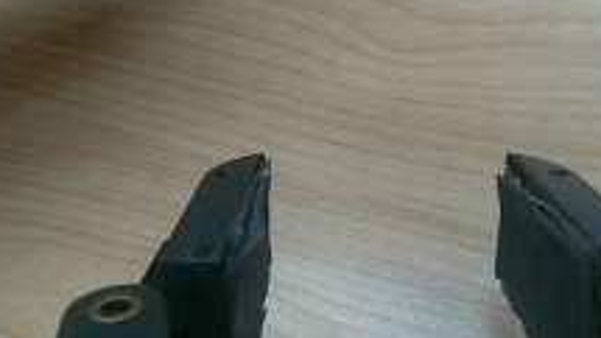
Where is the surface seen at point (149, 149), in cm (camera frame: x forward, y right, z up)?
(16.7, -4.0, 0.5)

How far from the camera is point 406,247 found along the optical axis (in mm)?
134

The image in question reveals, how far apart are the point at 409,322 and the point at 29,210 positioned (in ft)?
0.339

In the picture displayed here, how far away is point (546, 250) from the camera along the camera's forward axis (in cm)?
8.2

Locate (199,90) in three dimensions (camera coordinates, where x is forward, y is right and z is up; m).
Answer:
(0.176, -0.028, 0.022)

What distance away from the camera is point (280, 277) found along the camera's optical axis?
13.6cm

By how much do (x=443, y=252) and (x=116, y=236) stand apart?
7.9cm

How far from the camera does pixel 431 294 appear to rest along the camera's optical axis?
4.96 inches

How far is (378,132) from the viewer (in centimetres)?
15.4

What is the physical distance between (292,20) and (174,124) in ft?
0.158

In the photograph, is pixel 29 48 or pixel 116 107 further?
pixel 29 48

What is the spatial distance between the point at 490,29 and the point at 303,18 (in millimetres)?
56

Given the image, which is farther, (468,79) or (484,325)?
(468,79)

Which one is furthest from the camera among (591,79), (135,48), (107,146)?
(135,48)

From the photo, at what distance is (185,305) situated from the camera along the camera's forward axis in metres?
0.072

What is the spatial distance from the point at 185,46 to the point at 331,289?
95 mm

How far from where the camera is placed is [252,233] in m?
0.085

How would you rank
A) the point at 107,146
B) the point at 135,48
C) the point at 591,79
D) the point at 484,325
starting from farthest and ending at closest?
the point at 135,48, the point at 107,146, the point at 591,79, the point at 484,325

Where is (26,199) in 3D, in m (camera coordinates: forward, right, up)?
(0.166, -0.072, -0.008)

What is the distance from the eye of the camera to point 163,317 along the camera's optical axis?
0.221 feet

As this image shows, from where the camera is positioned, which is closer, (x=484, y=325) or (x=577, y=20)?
(x=484, y=325)

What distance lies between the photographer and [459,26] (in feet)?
0.558
